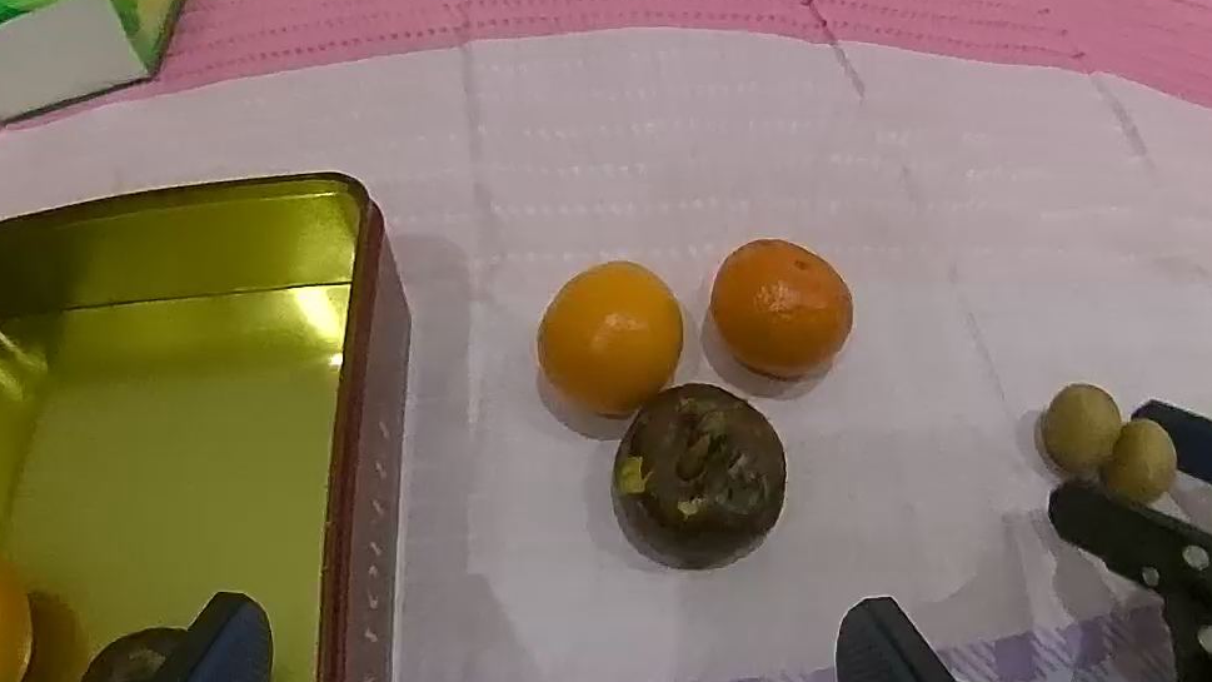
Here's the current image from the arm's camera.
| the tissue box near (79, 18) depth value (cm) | 26.3 |
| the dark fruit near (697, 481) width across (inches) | 1.6 |
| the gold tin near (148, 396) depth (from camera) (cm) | 21.2 |
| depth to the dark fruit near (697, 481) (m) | 0.170 |
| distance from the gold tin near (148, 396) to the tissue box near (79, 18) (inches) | 7.5 |
